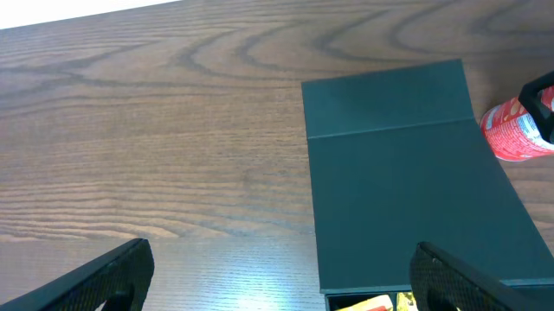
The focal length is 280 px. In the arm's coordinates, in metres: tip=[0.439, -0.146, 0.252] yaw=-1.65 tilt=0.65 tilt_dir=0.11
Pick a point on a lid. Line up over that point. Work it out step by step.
Lid: at (412, 187)
Where the gripper would land: (306, 220)
Offset right in the picture: about 0.114 m
Offset up in the picture: about 0.038 m
Picture right, in the arm's axes = (cos(yaw), sin(yaw)) = (cos(-1.65), sin(-1.65)) = (-0.079, -0.997)
Picture up, in the arm's axes = (-sin(yaw), cos(yaw)) = (0.997, -0.079)
Move = offset right * picture right + offset up * picture up = 0.114 * (-0.079, -0.997) + 0.038 * (0.997, -0.079) = (0.029, -0.117) m
New position = tip + move = (0.439, -0.146) + (0.029, -0.117) = (0.468, -0.263) m
Distance to move = sqrt(0.029^2 + (-0.117)^2) = 0.121 m
Already lined up (within 0.02 m)? 0.121 >= 0.02, so no
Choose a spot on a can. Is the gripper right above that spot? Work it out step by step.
Can: at (516, 125)
Where the gripper would land: (306, 220)
Offset right in the picture: about 0.206 m
Offset up in the picture: about 0.096 m
Picture right, in the arm's axes = (cos(yaw), sin(yaw)) = (cos(-1.65), sin(-1.65)) = (-0.079, -0.997)
Picture up, in the arm's axes = (-sin(yaw), cos(yaw)) = (0.997, -0.079)
Move = offset right * picture right + offset up * picture up = 0.206 * (-0.079, -0.997) + 0.096 * (0.997, -0.079) = (0.079, -0.213) m
New position = tip + move = (0.439, -0.146) + (0.079, -0.213) = (0.518, -0.359) m
Distance to move = sqrt(0.079^2 + (-0.213)^2) = 0.227 m
Lined up (within 0.02 m)? 0.227 >= 0.02, so no
